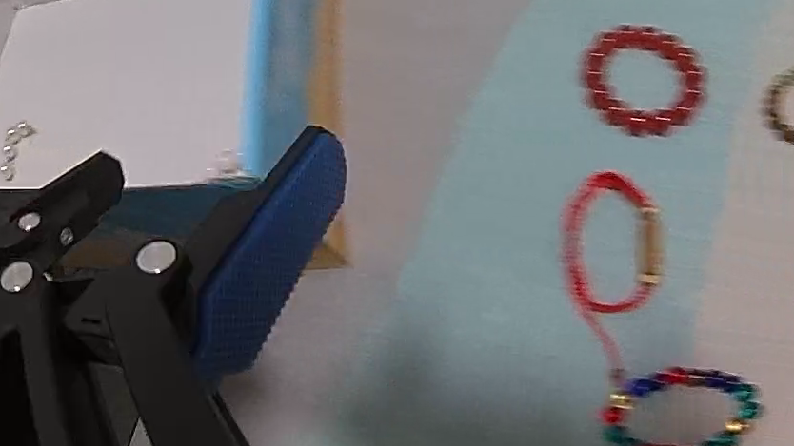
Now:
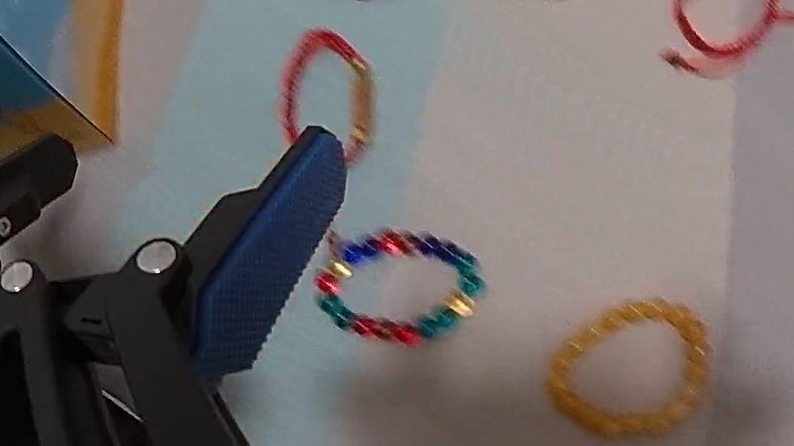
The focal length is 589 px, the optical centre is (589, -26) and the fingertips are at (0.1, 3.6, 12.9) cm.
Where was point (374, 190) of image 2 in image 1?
[662, 330]
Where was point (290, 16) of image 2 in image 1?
[563, 149]
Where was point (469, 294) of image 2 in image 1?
[746, 417]
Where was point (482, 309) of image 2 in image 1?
[755, 429]
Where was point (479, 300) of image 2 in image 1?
[754, 421]
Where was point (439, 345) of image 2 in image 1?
out of view
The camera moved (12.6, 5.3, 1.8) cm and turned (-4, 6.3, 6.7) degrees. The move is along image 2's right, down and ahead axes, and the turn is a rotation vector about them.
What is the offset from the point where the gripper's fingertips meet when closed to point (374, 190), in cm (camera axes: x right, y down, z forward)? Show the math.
Match in image 1: (662, 330)
Lens distortion: too large to triangulate
Depth: about 24.5 cm
Right of the camera: about -9.9 cm
Down from the camera: about 10.0 cm
Offset = (right, down, depth) - fingertips = (-9.9, 10.0, 24.5) - (0.1, 3.6, 12.9) = (-10.0, 6.4, 11.6) cm
Between the fingers? no
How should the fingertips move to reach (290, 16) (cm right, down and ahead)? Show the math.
Match in image 1: (563, 149)
Lens distortion: too large to triangulate
Depth: about 29.7 cm
Right of the camera: about -16.6 cm
Down from the camera: about 2.4 cm
Offset = (right, down, depth) - fingertips = (-16.6, 2.4, 29.7) - (0.1, 3.6, 12.9) = (-16.7, -1.2, 16.8) cm
Between the fingers? no
